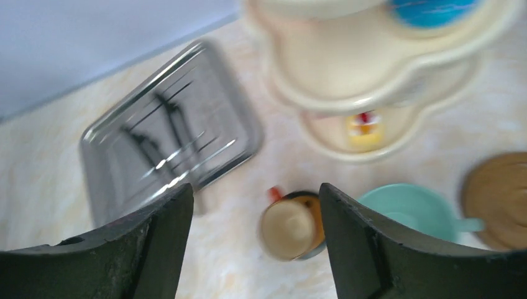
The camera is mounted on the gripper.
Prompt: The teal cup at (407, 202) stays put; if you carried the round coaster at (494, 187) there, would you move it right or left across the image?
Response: left

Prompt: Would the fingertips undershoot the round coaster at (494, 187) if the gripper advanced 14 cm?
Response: No.

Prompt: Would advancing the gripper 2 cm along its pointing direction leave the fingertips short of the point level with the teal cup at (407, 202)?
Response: Yes.

